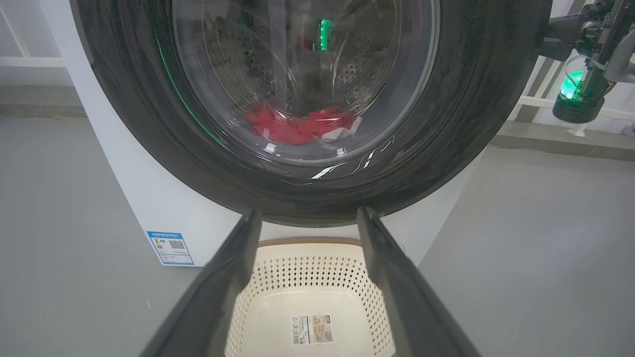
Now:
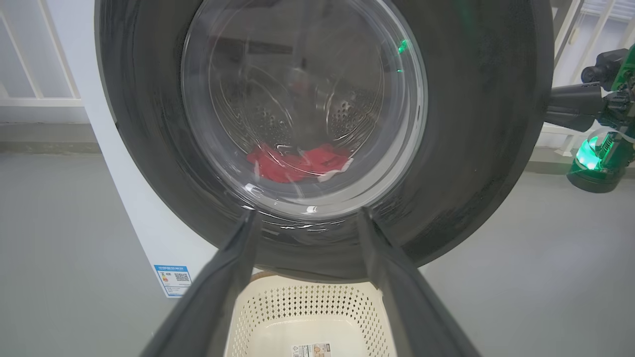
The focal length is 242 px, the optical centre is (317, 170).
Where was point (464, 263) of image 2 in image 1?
[469, 240]
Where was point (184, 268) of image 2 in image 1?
[179, 236]
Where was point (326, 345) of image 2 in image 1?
[326, 316]
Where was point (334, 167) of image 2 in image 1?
[343, 130]
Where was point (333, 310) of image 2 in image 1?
[334, 282]
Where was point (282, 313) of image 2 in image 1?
[281, 284]
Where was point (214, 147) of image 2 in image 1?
[208, 101]
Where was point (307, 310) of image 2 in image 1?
[308, 282]
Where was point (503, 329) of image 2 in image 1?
[507, 306]
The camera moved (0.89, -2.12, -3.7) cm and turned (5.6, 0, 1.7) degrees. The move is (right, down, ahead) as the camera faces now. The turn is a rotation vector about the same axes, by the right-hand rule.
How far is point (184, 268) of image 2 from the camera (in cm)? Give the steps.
In image 1: (179, 236)
Lens distortion: small
With the camera's turn undone = (179, 236) rotated by (-5.6, 0, -1.7) degrees = (177, 266)
Disparity in x = 177 - 184 = -7 px, too small to triangulate
Estimated depth: about 46.7 cm
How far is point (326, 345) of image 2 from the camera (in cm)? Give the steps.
In image 1: (326, 316)
Lens distortion: small
With the camera's turn undone = (326, 316) rotated by (-5.6, 0, -1.7) degrees = (332, 350)
Disparity in x = 332 - 326 = 6 px, too small to triangulate
Estimated depth: about 47.4 cm
